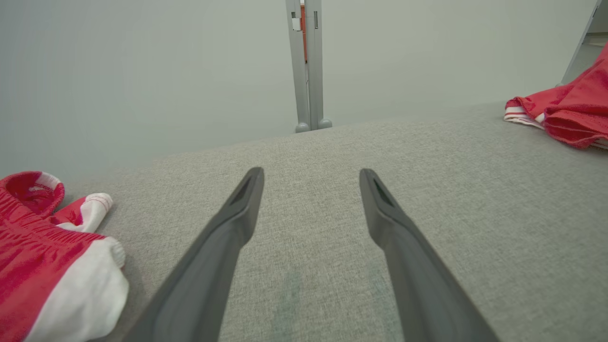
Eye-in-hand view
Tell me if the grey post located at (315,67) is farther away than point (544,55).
Nope.
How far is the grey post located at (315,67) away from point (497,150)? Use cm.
Approximately 44.0 centimetres.
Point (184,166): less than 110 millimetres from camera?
Nope.
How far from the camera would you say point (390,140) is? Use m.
I'd estimate 0.272 metres.
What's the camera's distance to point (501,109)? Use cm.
35.6 centimetres or so.
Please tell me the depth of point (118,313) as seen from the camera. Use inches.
Its depth is about 4.3 inches.
